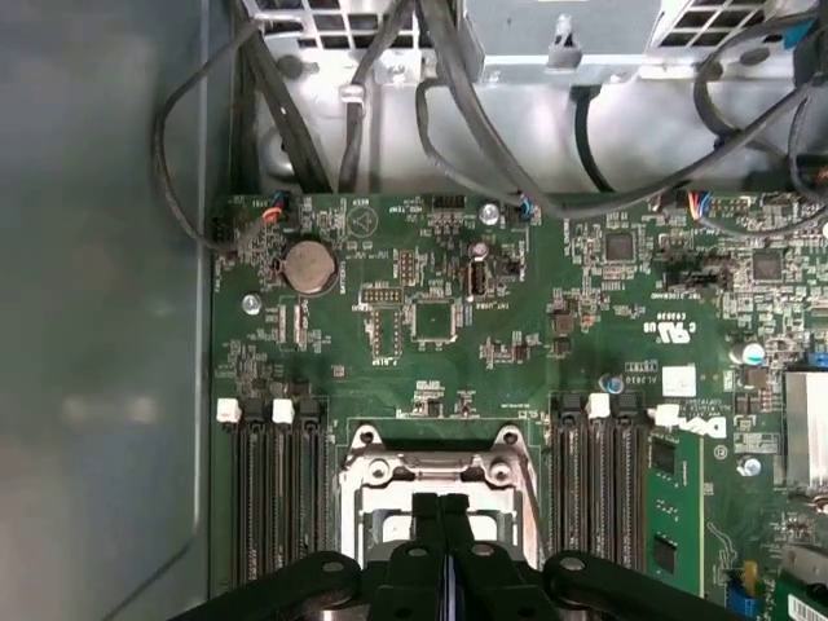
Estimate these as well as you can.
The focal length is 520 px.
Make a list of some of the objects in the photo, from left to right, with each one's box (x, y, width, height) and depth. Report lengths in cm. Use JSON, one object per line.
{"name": "green motherboard", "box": [211, 195, 617, 423], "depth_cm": 20.1}
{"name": "gray cable", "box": [230, 0, 102, 193], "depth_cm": 21.6}
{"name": "black memory slot", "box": [230, 430, 17, 159], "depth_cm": 19.9}
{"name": "black memory slot", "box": [247, 432, 20, 149], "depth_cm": 20.0}
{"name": "black memory slot", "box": [263, 430, 18, 143], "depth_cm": 19.9}
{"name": "black memory slot", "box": [272, 430, 20, 137], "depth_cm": 19.8}
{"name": "black memory slot", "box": [282, 428, 19, 136], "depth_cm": 20.0}
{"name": "black memory slot", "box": [300, 418, 26, 137], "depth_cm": 19.9}
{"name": "gray cable", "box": [338, 0, 75, 193], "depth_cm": 20.2}
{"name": "gray cable", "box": [415, 79, 108, 127], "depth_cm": 16.5}
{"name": "gray cable", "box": [420, 0, 391, 219], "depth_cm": 13.6}
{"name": "black memory slot", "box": [546, 413, 19, 142], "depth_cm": 19.8}
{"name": "black memory slot", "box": [561, 415, 28, 136], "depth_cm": 19.8}
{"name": "black memory slot", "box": [589, 418, 26, 141], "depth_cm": 19.5}
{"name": "black memory slot", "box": [615, 417, 29, 154], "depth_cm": 19.5}
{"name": "gray cable", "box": [693, 10, 125, 148], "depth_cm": 19.2}

